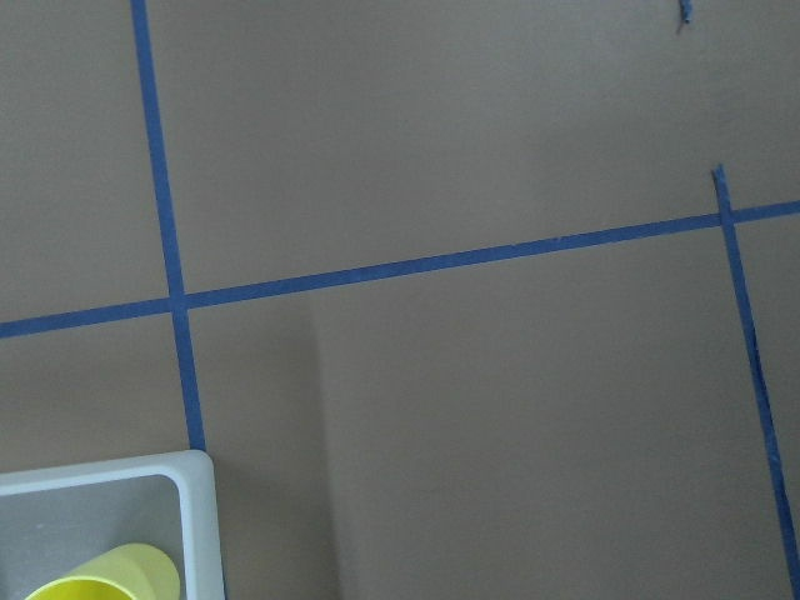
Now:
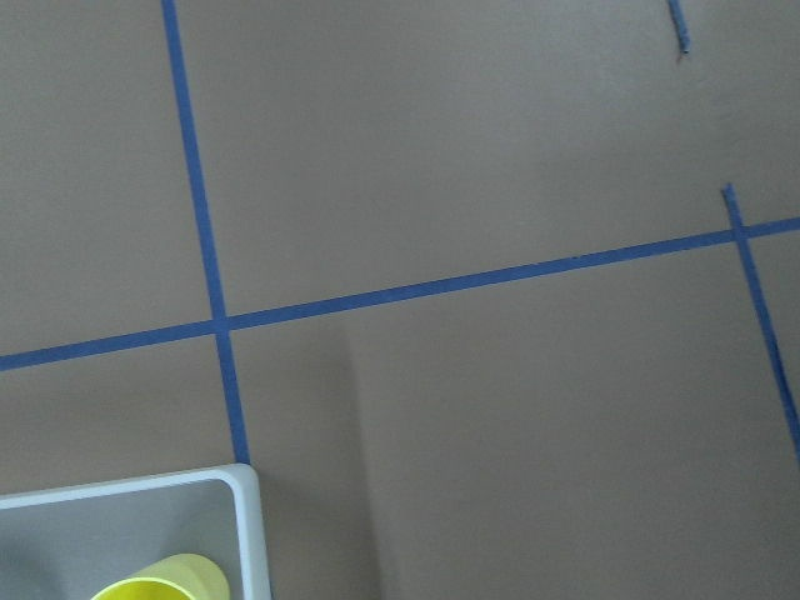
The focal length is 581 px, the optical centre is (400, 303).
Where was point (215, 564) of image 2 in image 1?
[167, 556]
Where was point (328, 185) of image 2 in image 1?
[295, 154]
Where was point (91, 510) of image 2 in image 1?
[37, 496]
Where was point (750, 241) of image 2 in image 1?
[737, 227]
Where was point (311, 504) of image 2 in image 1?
[272, 492]
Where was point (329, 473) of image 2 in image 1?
[291, 460]
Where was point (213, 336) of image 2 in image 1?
[169, 315]
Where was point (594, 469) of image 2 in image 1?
[566, 460]
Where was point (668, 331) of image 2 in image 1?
[648, 319]
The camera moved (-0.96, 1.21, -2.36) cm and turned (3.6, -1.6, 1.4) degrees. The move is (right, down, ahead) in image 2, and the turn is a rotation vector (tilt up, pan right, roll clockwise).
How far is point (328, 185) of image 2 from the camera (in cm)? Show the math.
In image 1: (295, 154)
Lens distortion: small
With the camera's turn undone = (295, 154) rotated by (-3.6, 1.6, -1.4) degrees = (310, 195)
Shift in x = 310 − 328 = -18 px
Pixels from centre = 310 − 400 = -90 px
Depth = (focal length × move right − pixels from centre × move ahead) ÷ shift = (581 × (-0.96) − (-90) × (-2.36)) ÷ (-18) = (-557.76 − 212.4) ÷ (-18) = -770.16 ÷ (-18) = 42.8 cm
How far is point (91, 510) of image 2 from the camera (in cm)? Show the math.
In image 1: (37, 496)
Lens distortion: small
With the camera's turn undone = (37, 496) rotated by (-3.6, 1.6, -1.4) degrees = (56, 543)
Shift in x = 56 − 91 = -35 px
Pixels from centre = 56 − 400 = -344 px
Depth = (focal length × move right − pixels from centre × move ahead) ÷ shift = (581 × (-0.96) − (-344) × (-2.36)) ÷ (-35) = (-557.76 − 811.84) ÷ (-35) = -1369.6 ÷ (-35) = 39.1 cm
